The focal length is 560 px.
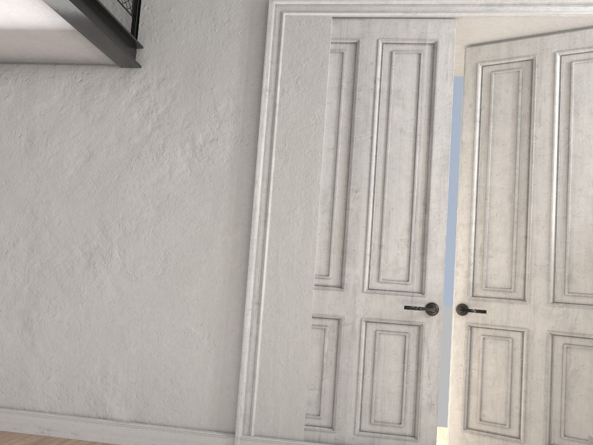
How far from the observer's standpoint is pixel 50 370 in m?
3.63

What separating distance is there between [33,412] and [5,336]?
536 millimetres

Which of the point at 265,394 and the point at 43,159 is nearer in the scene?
the point at 265,394

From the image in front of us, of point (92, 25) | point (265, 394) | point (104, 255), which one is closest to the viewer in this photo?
point (92, 25)

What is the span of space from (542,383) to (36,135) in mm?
3671

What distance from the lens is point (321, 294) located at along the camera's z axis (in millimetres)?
3461

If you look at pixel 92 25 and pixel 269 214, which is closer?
pixel 92 25

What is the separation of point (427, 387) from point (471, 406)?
51 cm

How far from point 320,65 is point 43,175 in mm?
2002

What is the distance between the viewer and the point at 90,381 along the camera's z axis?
11.8 feet

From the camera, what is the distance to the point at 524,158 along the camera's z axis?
364 cm

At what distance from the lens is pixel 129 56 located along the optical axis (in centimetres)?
360

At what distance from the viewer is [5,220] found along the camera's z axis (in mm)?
3792

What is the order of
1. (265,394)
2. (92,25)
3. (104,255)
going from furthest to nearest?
(104,255), (265,394), (92,25)

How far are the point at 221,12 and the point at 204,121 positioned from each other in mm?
751

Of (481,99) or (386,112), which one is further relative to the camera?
(481,99)

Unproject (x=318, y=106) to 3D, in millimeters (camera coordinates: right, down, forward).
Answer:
(143, -740, 3582)

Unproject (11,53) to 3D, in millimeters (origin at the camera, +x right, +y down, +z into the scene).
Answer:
(-1887, -1119, 3712)

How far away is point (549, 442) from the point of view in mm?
3349

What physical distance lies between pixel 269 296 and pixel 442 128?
1.51 meters

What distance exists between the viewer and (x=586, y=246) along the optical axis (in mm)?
3388

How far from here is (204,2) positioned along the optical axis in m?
3.77

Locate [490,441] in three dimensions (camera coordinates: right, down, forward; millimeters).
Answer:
(1228, 1385, 3504)
